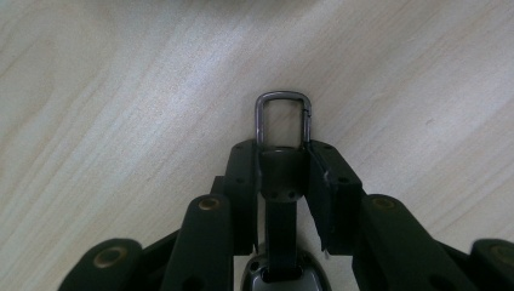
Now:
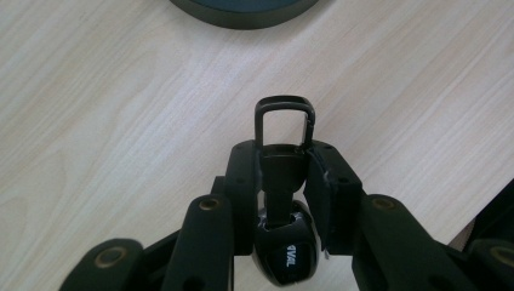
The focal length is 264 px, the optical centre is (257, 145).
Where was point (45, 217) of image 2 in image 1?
out of view
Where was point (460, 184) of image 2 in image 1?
out of view
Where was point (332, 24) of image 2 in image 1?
out of view
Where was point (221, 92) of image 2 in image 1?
[176, 114]
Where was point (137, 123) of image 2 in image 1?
[40, 166]
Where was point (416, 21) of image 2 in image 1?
out of view
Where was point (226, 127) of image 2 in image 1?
[188, 172]
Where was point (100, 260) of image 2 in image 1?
on the gripper
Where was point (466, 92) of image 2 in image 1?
out of view
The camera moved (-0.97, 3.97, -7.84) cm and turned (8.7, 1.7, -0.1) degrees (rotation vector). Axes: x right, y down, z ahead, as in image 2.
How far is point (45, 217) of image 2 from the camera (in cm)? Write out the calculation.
In image 1: out of view, so can't triangulate
Depth by eye ≈ 18.3 cm
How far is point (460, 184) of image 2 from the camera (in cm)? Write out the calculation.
In image 1: out of view, so can't triangulate
Depth by eye ≈ 19.5 cm
